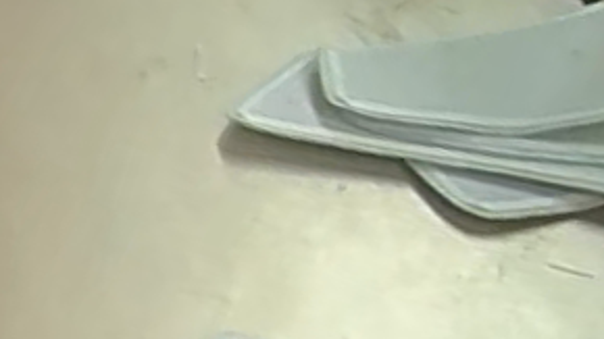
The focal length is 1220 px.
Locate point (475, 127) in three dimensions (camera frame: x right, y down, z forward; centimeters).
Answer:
(4.5, -1.1, 31.8)

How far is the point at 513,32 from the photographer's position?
0.35 m

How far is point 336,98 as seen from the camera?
31.9 cm

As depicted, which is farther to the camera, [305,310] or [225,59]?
[225,59]

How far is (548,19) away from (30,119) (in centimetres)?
15.1

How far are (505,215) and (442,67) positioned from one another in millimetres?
49

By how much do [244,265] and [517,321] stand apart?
6.5cm

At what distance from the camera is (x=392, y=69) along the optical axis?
1.093 ft

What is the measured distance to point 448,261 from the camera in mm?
298

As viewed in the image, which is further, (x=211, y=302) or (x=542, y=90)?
(x=542, y=90)

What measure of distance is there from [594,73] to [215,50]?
0.339 feet

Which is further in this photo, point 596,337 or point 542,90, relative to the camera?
point 542,90

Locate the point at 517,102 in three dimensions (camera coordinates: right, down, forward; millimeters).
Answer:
(56, -17, 321)

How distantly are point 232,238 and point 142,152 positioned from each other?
36 millimetres

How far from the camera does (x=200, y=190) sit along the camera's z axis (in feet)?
1.00

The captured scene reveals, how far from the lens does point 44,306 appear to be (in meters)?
0.27

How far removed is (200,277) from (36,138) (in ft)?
0.20

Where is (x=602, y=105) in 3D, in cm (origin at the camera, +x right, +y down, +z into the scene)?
(7.8, -1.7, 31.8)

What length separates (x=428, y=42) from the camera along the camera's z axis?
1.133 ft

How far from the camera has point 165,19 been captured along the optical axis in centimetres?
35.3

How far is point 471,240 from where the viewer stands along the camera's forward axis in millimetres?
303
